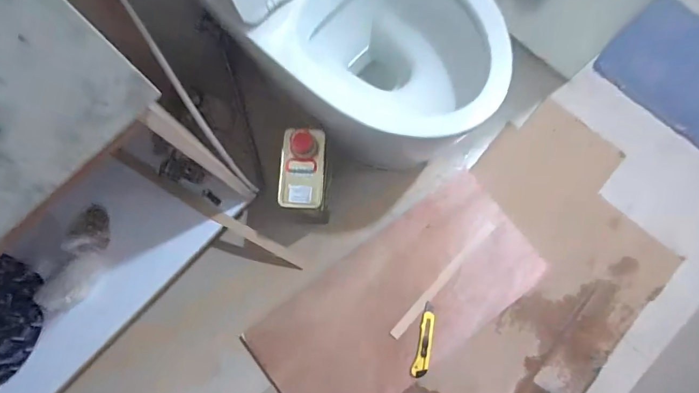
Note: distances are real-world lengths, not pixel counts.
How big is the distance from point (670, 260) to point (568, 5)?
0.88 m

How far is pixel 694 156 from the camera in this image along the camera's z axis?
106.7 centimetres

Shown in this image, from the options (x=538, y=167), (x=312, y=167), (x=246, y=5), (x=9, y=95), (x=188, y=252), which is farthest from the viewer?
(x=538, y=167)

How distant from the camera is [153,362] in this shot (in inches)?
38.59

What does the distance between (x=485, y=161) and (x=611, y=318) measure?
47.4 centimetres

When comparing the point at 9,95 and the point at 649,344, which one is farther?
the point at 649,344

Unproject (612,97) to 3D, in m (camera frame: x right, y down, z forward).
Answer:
(0.737, -0.277, 1.167)

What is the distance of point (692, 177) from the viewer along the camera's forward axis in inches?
42.34

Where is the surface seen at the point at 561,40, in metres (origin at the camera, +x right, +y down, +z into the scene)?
(0.719, -0.527, 1.415)

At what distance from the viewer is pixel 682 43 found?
3.376 feet

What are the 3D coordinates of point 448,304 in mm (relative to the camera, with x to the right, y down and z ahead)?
(230, 250, 983)

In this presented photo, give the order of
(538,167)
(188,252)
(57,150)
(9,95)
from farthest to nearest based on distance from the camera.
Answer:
(538,167)
(188,252)
(57,150)
(9,95)

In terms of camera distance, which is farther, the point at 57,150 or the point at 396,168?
the point at 396,168

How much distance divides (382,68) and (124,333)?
840 millimetres

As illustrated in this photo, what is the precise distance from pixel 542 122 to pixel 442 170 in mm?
305

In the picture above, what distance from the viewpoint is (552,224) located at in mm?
1040

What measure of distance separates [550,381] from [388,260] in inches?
18.28

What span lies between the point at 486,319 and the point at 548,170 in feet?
1.35

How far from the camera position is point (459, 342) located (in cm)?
97.4

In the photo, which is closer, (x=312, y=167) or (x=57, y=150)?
(x=57, y=150)

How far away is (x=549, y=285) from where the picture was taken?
3.314 ft

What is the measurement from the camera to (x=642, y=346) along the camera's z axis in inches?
41.02

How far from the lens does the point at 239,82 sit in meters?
1.06
